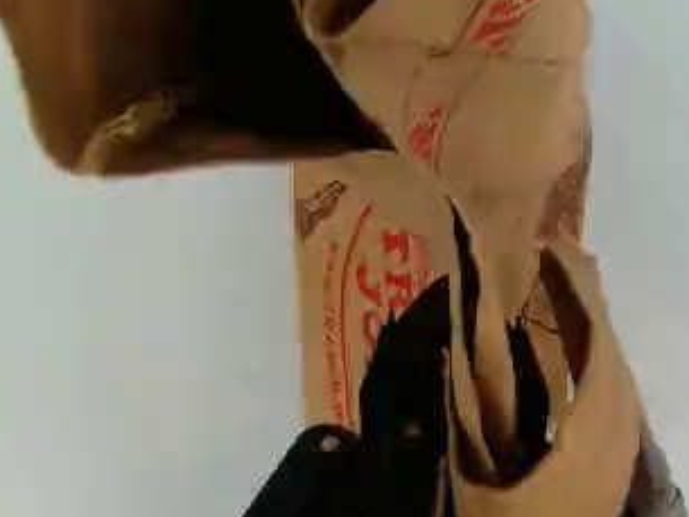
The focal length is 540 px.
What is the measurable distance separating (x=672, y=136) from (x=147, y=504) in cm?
51.7

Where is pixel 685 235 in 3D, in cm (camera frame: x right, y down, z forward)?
(26.0, -1.7, 37.5)

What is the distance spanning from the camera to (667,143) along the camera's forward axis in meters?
0.358

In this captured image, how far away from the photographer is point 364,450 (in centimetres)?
13.6

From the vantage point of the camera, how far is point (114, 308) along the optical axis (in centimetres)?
45.8

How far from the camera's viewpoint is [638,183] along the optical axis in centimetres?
37.0

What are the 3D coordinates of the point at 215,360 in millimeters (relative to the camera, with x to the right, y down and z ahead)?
(-97, 78, 459)

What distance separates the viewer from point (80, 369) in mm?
478

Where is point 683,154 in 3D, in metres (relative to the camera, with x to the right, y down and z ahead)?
(0.250, -0.077, 0.359)

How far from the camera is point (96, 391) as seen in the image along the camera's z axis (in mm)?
481

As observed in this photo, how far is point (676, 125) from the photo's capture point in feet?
1.160

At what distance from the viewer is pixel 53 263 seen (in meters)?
0.454

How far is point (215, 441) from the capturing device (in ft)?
1.577
